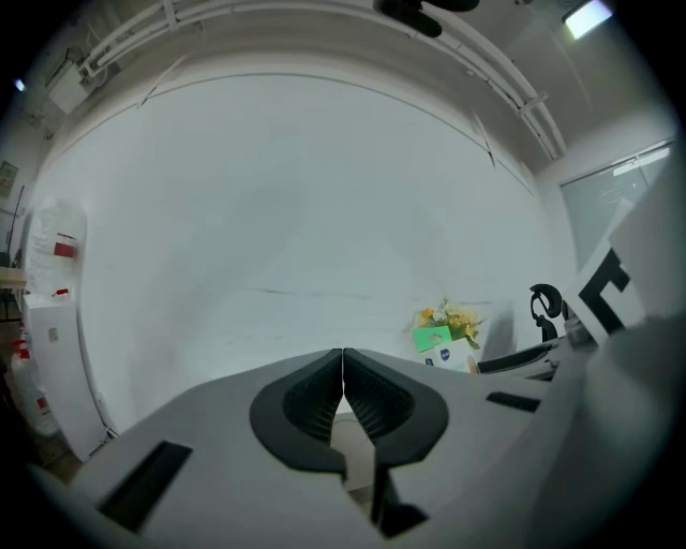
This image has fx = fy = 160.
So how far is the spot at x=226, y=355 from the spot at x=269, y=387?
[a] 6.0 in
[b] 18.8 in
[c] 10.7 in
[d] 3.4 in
[b] 18.8 in
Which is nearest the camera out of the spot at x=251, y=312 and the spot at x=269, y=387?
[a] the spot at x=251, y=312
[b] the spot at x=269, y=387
[b] the spot at x=269, y=387
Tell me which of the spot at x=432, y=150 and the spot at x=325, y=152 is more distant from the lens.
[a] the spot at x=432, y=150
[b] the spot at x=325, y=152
[a] the spot at x=432, y=150
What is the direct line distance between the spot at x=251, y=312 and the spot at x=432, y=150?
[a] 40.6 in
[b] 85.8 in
[a] 40.6 in
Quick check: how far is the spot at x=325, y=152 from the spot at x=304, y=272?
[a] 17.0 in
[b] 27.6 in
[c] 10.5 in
[a] 17.0 in
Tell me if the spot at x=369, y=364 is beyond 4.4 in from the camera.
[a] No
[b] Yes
[a] No
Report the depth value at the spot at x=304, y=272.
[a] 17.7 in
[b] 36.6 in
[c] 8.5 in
[a] 17.7 in
